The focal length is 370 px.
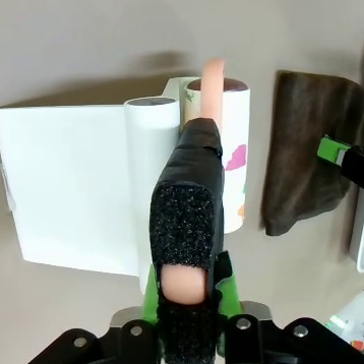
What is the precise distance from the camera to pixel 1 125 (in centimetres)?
19.5

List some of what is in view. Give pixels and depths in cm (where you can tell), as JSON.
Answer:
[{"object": "white stand", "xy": [72, 186], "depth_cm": 19.8}, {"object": "lint roller", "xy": [225, 134]}]

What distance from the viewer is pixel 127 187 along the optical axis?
0.19 meters

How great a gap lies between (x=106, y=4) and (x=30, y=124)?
0.09 m

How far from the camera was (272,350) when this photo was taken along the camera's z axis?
0.10 m

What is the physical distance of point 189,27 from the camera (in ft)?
0.84

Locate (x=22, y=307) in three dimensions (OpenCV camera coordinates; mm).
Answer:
(-115, 93, 240)

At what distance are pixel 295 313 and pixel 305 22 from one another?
0.38 m

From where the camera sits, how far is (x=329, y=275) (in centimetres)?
52.0

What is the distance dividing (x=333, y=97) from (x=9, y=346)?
388 millimetres

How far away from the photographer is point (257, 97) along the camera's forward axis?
0.32 metres

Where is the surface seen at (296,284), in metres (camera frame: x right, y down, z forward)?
(0.153, 0.138, 0.464)

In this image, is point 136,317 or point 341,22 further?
point 341,22

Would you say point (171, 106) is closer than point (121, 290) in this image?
Yes

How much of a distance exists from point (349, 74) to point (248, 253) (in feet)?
0.81

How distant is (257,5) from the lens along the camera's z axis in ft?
0.95

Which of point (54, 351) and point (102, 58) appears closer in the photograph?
point (54, 351)

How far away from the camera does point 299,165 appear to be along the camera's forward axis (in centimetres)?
36.3
